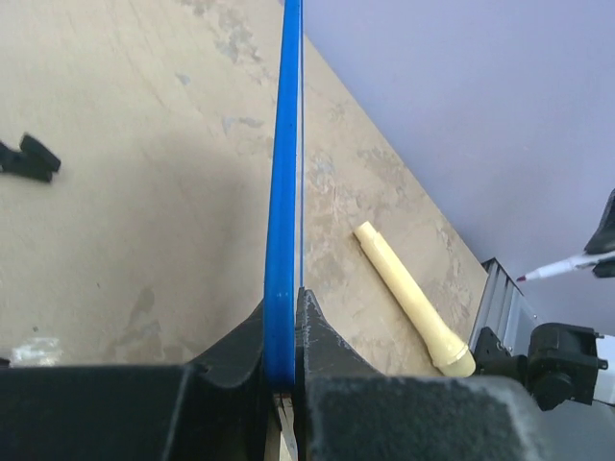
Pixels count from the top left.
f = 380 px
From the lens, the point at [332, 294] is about 43.6 cm away.
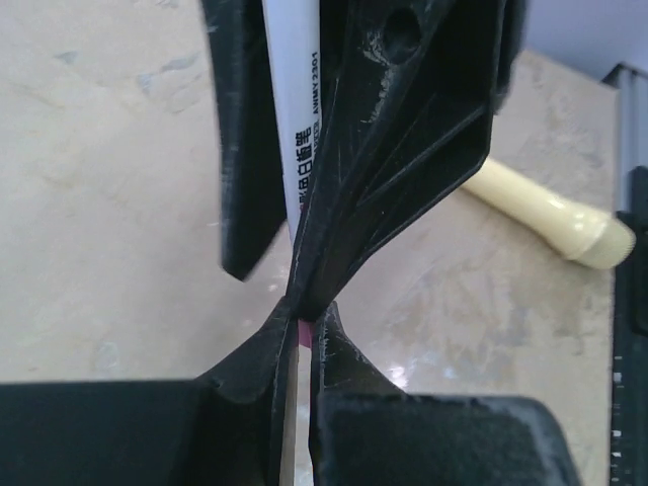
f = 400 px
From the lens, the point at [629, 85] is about 50.9 cm away.
